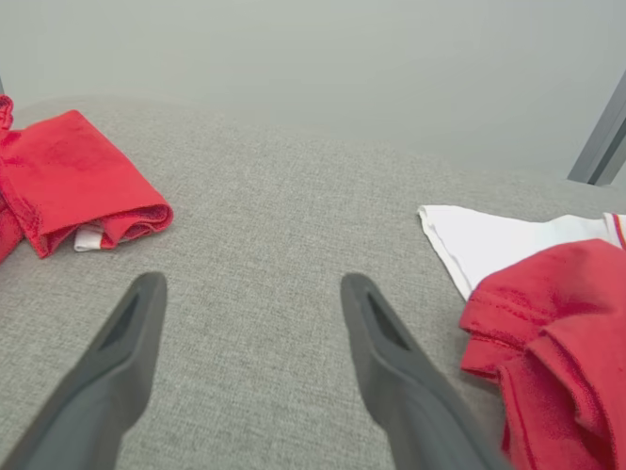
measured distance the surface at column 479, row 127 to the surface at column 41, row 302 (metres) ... 0.623
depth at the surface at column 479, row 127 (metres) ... 0.676
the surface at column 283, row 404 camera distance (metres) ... 0.173
